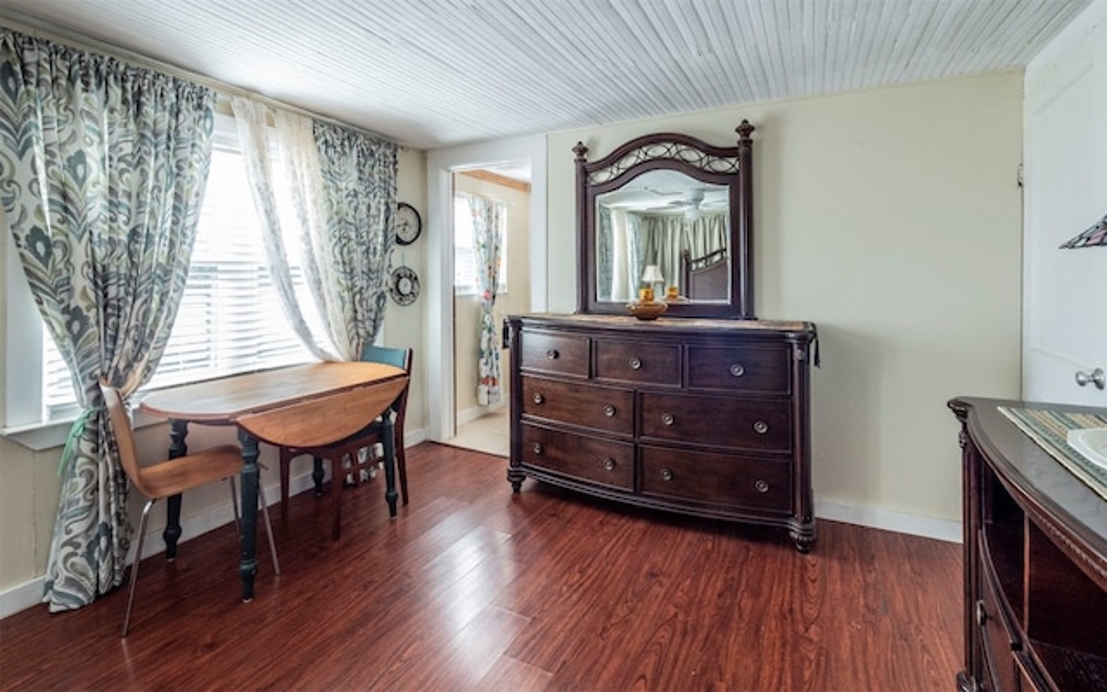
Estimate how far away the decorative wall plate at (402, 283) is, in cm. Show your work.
Opposite edges: (404, 265), (404, 306)
Physical size ≈ 29.3 cm
Apparent size = 306 − 265 = 41 px
Focal length ≈ 560 px
Distance = focal length × physical size ÷ apparent size = 560 × 29.3 ÷ 41 = 400.2 cm
